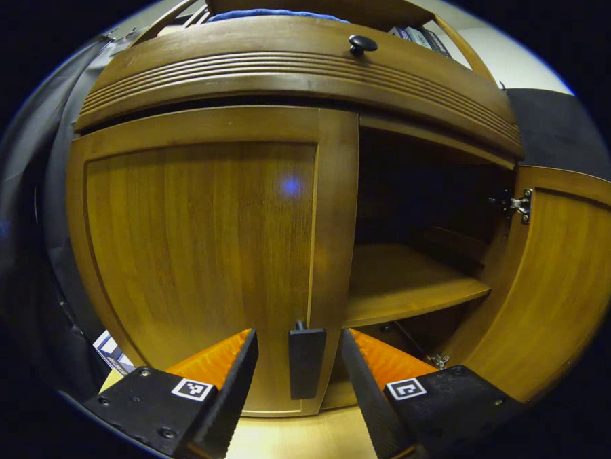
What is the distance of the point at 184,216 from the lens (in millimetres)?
141

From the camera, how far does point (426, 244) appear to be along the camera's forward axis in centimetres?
40.5

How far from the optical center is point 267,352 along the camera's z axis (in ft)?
0.622

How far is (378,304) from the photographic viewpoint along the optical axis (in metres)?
0.231

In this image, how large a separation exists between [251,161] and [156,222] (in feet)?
0.294

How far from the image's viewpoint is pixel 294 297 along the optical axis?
175mm

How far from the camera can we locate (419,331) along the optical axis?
433 millimetres

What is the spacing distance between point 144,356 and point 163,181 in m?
0.250

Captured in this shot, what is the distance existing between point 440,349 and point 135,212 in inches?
22.21

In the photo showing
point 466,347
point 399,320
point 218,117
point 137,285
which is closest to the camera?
point 218,117

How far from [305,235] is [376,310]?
138mm

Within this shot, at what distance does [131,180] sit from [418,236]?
497mm

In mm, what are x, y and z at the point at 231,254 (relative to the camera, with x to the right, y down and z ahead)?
(-55, 21, 155)

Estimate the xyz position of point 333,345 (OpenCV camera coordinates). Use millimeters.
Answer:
(31, 140, 199)

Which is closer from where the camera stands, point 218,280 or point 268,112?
point 268,112

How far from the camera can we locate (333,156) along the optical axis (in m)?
0.143

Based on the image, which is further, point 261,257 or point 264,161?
point 261,257

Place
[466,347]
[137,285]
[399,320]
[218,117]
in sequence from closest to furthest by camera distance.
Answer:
[218,117]
[137,285]
[466,347]
[399,320]

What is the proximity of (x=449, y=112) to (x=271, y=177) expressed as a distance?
17.1 cm

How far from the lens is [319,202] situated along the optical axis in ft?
0.499

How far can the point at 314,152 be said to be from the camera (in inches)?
5.57

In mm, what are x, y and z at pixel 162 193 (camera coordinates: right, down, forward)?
(-105, -31, 133)

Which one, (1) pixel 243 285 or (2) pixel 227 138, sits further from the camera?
(1) pixel 243 285
